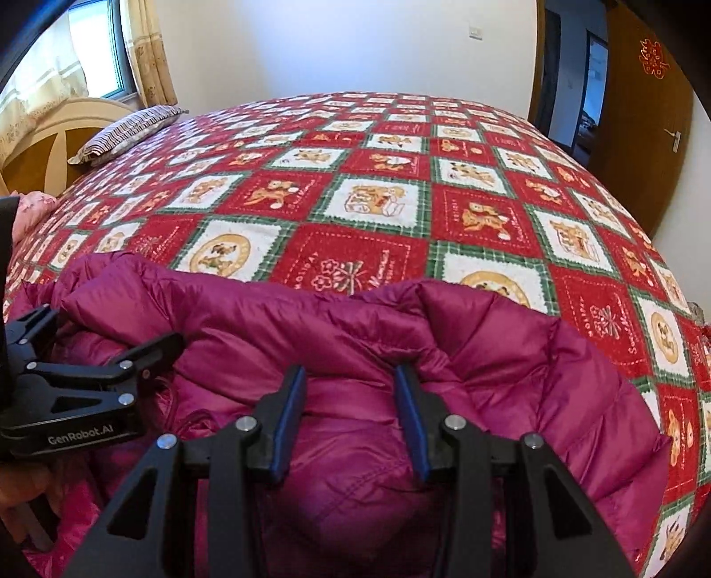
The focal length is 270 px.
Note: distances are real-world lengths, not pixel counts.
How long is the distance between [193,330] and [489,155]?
1.322 ft

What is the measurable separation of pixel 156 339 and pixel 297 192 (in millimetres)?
179

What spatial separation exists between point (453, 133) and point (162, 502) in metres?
0.523

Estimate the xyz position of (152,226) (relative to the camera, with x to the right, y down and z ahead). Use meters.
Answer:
(-0.209, -0.083, 0.229)

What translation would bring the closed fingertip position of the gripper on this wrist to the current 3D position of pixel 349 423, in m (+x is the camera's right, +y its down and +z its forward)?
(0.000, 0.012, -0.026)

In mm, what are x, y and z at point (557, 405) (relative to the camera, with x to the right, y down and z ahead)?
(86, 42, 80)

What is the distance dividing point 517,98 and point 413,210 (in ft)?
6.515

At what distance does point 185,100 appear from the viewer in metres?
1.263

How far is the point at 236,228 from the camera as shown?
0.675 ft

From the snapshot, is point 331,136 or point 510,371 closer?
point 510,371

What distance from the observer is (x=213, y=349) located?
0.122 metres

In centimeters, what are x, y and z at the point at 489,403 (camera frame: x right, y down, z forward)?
(6.1, 4.3, 10.0)

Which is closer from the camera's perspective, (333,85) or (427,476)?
(427,476)

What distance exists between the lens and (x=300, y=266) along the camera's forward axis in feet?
0.573

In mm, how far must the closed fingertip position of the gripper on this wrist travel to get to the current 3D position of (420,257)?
93

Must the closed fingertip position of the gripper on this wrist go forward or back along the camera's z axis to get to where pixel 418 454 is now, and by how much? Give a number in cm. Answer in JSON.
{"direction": "back", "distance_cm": 6.0}

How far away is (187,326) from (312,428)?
0.087 meters

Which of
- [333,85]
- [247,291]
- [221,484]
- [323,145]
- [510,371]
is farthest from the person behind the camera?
[333,85]

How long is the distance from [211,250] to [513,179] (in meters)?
0.328

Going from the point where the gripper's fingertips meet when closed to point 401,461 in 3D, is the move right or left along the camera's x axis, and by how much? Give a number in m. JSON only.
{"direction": "right", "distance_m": 0.018}

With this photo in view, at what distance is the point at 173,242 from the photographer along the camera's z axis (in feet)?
0.666

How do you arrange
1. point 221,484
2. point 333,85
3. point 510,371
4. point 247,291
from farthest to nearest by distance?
point 333,85 > point 247,291 > point 510,371 > point 221,484

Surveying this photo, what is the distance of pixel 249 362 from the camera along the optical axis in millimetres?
118

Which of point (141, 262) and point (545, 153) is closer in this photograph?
point (141, 262)

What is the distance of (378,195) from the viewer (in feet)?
0.742

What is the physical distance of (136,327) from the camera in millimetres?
122

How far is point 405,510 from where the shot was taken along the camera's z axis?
0.070m
